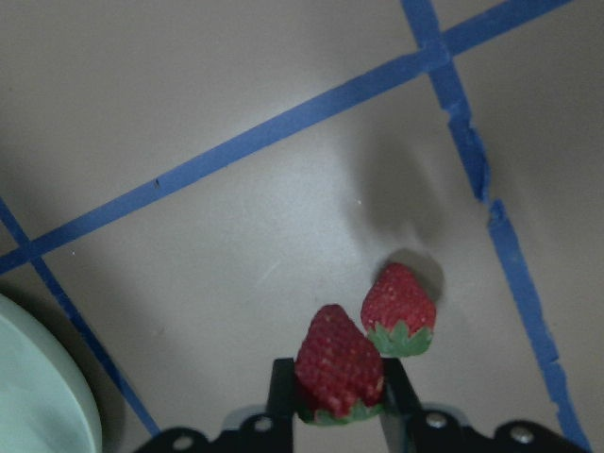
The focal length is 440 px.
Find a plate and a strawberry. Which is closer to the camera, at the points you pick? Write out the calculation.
Plate: at (49, 414), depth ~ 28.8 cm
Strawberry: at (338, 368), depth ~ 12.9 cm
Comparison: 12.9 < 28.8
Closer to the camera: strawberry
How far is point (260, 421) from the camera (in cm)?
11.3
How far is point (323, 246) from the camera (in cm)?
20.5
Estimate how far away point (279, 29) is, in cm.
17.3
